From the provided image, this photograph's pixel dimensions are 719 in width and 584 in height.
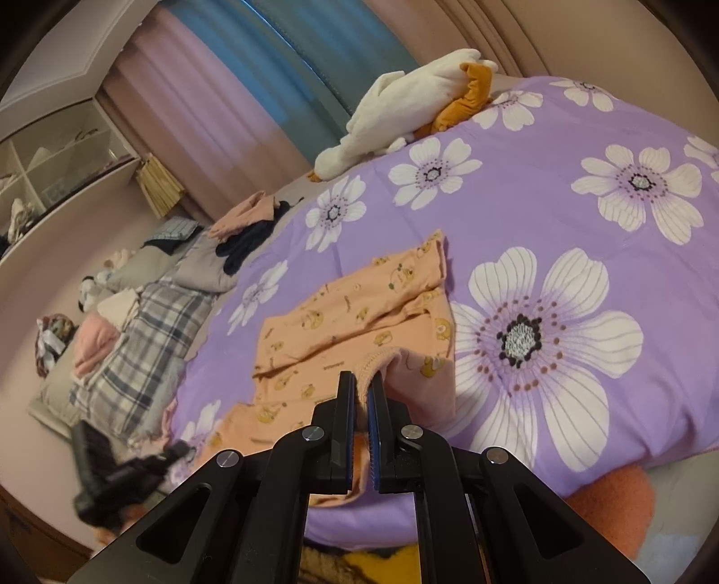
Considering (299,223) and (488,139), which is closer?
(488,139)

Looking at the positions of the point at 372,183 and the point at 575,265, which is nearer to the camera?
the point at 575,265

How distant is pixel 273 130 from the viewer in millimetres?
1298

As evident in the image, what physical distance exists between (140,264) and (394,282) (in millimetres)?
1413

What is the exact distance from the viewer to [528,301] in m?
0.24

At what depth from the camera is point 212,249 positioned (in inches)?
43.64

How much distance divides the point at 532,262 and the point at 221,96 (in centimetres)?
178.0

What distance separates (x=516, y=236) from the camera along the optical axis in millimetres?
311

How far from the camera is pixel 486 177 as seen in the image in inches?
17.72

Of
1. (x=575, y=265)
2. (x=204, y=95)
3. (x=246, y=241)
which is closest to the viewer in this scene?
(x=575, y=265)

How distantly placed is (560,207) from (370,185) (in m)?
0.50

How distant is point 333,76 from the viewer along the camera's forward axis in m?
1.04

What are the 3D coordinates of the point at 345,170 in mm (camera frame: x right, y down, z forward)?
(-48, -515, 944)

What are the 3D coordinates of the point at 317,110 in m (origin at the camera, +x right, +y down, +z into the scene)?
(-0.217, -1.059, 1.195)

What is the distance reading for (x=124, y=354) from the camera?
0.71m

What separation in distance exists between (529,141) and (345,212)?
0.50 metres

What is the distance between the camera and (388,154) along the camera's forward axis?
687mm
